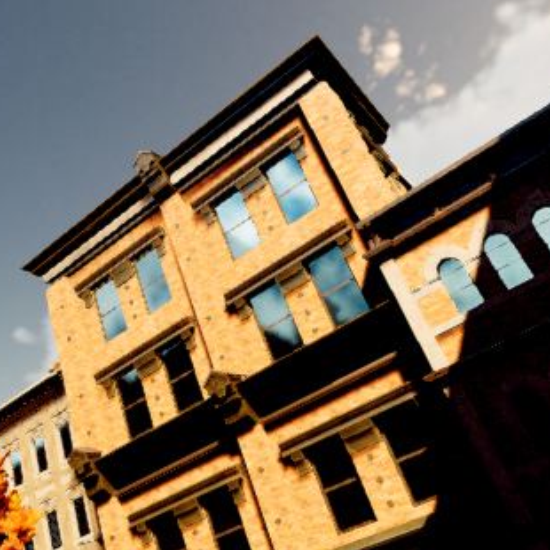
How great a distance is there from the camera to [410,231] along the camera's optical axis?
11.9 metres

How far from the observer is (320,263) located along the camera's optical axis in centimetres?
1397

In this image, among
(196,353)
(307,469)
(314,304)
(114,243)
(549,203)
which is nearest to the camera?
(549,203)

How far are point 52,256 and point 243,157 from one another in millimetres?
7317

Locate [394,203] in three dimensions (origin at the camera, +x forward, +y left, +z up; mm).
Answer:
(12022, -2468, 1503)

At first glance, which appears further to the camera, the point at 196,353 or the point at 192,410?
the point at 196,353

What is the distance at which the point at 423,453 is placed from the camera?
11914 millimetres

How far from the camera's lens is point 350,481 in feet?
41.1

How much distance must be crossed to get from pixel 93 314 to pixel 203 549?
24.6 feet

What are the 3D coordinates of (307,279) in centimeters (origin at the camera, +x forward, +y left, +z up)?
(1383, -77, -10)

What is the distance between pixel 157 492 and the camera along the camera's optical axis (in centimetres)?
1484

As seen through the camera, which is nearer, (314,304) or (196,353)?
(314,304)

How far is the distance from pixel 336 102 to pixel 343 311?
5233 millimetres

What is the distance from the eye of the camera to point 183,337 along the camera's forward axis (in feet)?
49.7

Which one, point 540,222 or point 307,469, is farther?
point 307,469

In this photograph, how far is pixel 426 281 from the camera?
1179cm

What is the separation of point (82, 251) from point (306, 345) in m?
8.75

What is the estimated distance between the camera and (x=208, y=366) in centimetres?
1472

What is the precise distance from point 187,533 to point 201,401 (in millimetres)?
3210

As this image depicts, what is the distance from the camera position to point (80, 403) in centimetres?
1639

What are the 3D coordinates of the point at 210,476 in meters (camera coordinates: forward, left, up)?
(13.84, 1.61, -4.91)

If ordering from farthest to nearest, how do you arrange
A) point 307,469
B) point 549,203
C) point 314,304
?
point 314,304 > point 307,469 > point 549,203

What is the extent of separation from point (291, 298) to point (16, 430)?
16.4 metres
